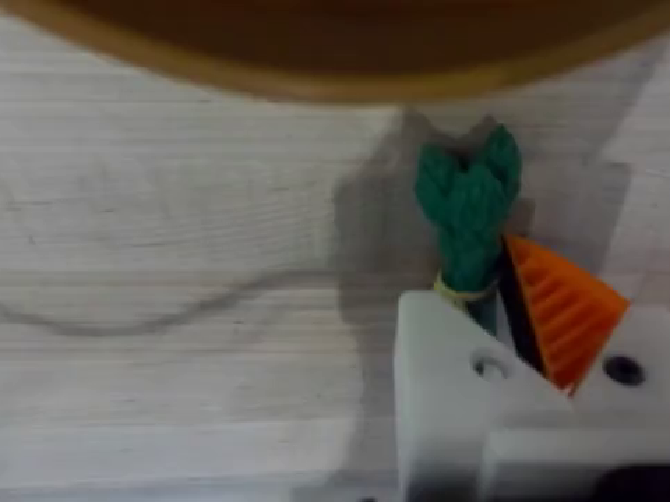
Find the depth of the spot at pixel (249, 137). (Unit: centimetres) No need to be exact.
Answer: 17 centimetres.
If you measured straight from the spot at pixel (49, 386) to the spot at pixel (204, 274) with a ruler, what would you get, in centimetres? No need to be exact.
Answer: 9 centimetres.
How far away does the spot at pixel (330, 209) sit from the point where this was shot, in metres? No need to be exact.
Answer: 0.18 metres.
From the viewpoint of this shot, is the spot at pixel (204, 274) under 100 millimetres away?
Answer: No.
